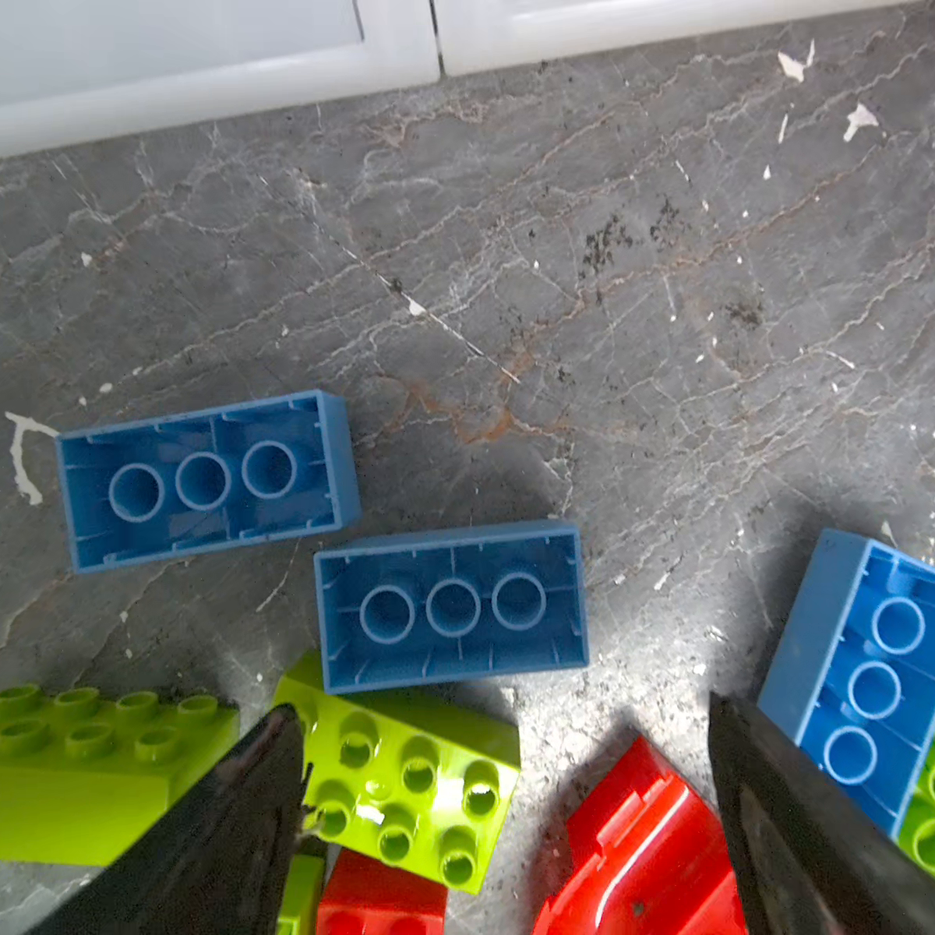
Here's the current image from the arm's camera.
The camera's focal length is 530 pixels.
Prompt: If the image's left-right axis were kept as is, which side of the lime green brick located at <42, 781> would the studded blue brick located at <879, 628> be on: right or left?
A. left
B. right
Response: B. right

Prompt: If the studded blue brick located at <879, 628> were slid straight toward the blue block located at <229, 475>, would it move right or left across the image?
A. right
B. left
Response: B. left

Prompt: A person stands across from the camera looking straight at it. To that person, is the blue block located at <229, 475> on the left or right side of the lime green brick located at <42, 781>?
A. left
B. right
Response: A. left

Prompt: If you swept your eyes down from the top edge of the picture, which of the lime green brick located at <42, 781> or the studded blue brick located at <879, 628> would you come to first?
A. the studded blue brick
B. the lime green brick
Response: A. the studded blue brick

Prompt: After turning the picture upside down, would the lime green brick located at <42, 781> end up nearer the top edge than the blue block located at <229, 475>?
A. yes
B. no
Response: A. yes

